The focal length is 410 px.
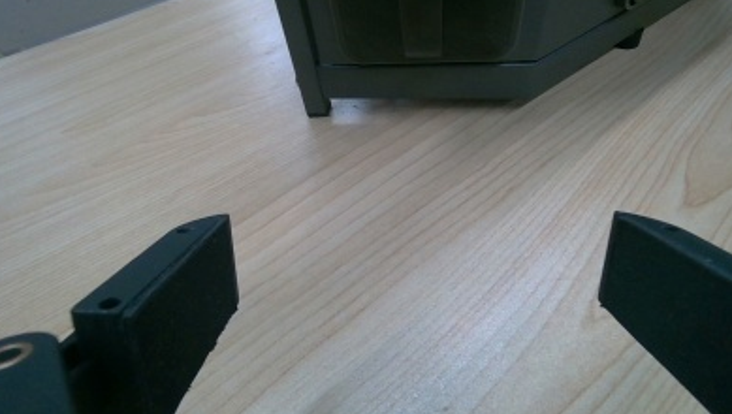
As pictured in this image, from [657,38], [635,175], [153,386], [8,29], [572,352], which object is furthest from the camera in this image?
[8,29]

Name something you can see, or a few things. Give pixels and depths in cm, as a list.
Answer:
- table (426, 262): 12.0 cm

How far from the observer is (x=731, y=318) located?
0.060 meters

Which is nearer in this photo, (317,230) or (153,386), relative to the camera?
(153,386)

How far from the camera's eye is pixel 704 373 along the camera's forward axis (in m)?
0.064

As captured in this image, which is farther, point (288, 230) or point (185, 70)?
point (185, 70)

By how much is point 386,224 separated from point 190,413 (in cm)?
7.4

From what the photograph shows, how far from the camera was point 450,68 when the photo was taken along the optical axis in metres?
0.150

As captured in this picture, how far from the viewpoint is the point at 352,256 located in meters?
0.125

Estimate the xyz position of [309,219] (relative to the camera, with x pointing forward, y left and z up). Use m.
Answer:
(0.139, 0.019, -0.004)

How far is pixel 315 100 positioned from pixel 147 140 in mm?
81

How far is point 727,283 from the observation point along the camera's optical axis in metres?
0.060

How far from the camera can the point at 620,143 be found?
0.144 meters

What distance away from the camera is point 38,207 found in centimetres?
16.3

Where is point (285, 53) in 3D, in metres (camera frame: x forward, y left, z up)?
(0.238, 0.047, 0.089)

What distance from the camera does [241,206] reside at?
0.148m

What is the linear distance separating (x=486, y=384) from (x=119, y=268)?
117mm

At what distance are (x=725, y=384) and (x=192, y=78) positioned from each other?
248mm
